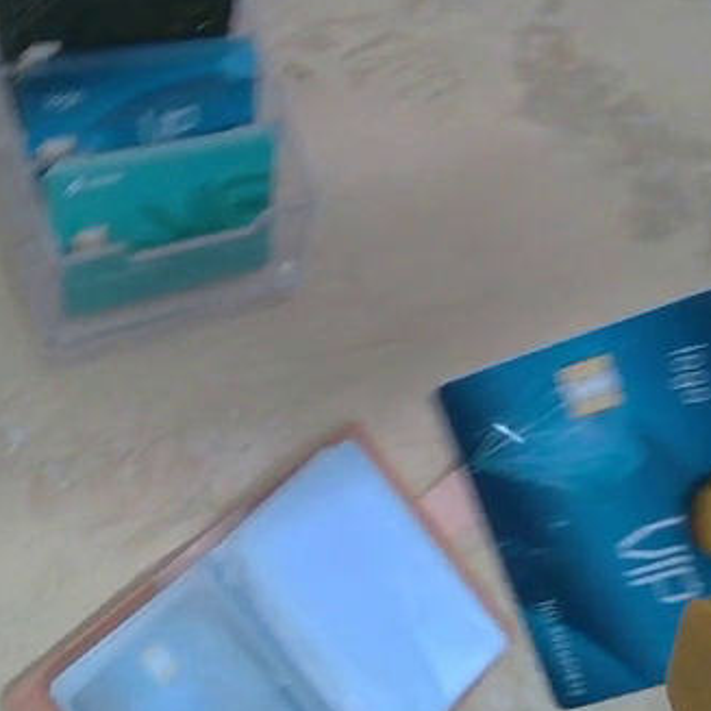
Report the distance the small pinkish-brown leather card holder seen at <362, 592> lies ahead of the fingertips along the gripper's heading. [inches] approx. 6.3 inches
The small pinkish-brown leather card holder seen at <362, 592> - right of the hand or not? yes
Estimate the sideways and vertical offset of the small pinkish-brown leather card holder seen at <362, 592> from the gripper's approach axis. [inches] right 1.3 inches; down 5.5 inches
